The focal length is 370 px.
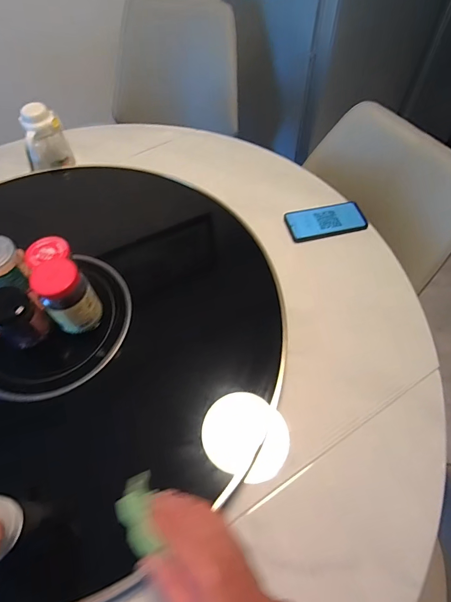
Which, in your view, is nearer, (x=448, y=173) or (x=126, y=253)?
(x=448, y=173)

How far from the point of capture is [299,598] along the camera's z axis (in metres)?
0.463

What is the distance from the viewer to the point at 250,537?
496 mm

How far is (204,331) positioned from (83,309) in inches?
62.76

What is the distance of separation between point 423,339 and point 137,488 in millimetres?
541

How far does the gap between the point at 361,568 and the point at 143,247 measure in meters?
1.954

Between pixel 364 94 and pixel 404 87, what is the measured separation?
14.5 cm

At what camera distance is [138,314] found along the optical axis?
2214 millimetres

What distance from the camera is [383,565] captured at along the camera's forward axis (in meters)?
0.498

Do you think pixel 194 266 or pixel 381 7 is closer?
pixel 381 7

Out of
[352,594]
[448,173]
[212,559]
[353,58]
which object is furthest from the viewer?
[353,58]

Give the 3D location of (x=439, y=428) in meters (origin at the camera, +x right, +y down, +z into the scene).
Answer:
(0.341, 0.202, 0.581)

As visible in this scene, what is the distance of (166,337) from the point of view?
2194 mm

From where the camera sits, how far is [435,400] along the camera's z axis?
0.594m

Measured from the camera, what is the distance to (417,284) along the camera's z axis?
801 mm

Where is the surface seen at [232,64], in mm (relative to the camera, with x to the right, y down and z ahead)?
(24, -788, 1218)

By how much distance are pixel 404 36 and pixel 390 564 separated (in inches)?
60.23

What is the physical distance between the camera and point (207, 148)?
100.3cm

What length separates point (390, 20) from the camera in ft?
4.071

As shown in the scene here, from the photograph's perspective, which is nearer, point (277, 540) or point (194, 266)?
point (277, 540)

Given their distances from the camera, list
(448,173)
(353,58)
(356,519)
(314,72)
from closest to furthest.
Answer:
1. (356,519)
2. (448,173)
3. (314,72)
4. (353,58)

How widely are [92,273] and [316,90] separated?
99.2 centimetres

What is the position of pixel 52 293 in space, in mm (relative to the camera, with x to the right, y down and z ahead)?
(-240, -11, 509)
